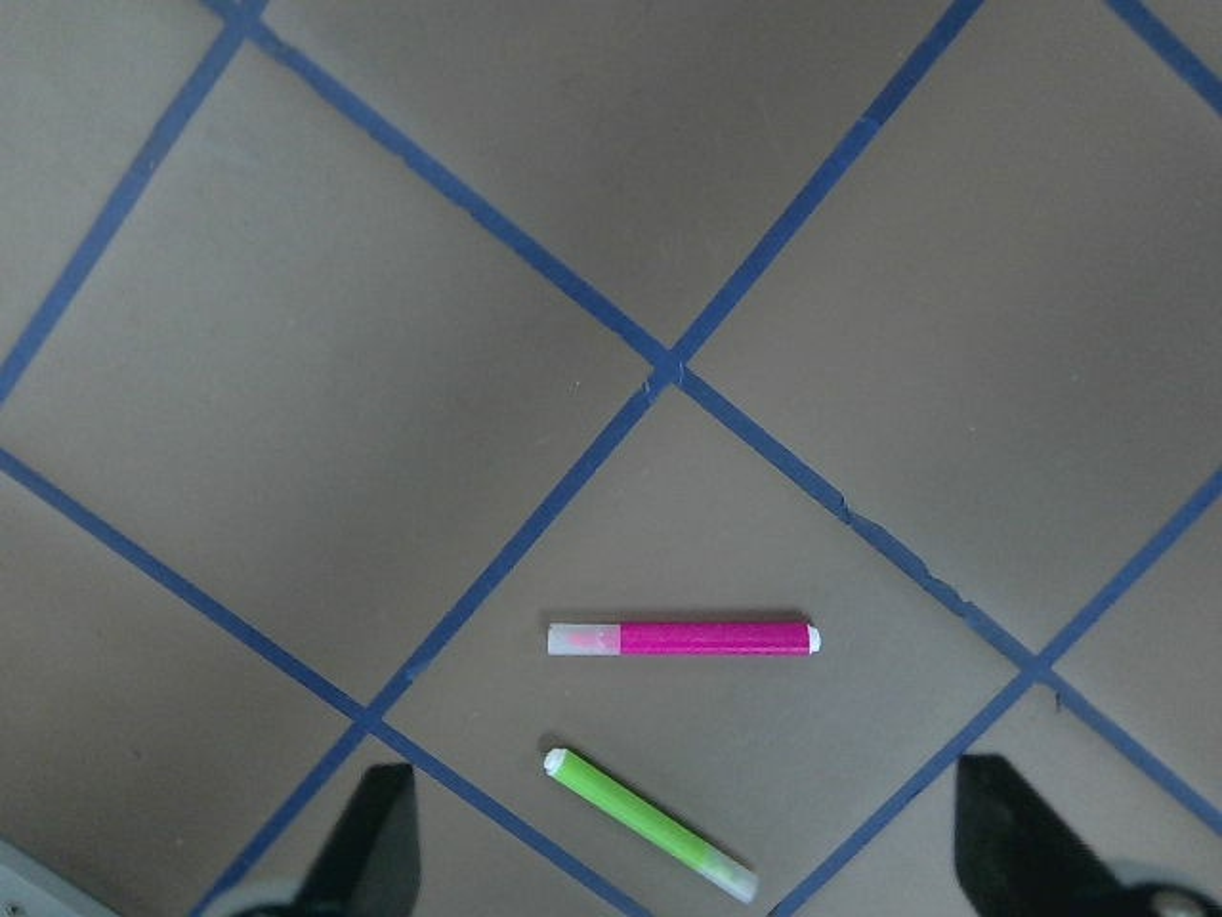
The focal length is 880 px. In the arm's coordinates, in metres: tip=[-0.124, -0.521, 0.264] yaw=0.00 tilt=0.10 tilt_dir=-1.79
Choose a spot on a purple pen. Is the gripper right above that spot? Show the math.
Purple pen: pixel (638, 639)
Going straight down, the gripper lands at: (653, 477)
Offset right in the image ≈ -0.008 m
Offset up in the image ≈ -0.079 m
Image right, in the arm's axes = (cos(yaw), sin(yaw)) = (cos(0.00), sin(0.00)) = (1.000, 0.000)
Image up, in the arm's axes = (-sin(yaw), cos(yaw)) = (0.000, 1.000)
Move = offset right × image right + offset up × image up = -0.008 × (1.000, 0.000) + (-0.079) × (0.000, 1.000) = (-0.008, -0.079) m
Goal = tip + move = (-0.124, -0.521) + (-0.008, -0.079) = (-0.132, -0.600) m
Length of the move = √((-0.008)² + (-0.079)²) = 0.079 m
Lined up (within 0.02 m)? 0.079 ≥ 0.02, so no
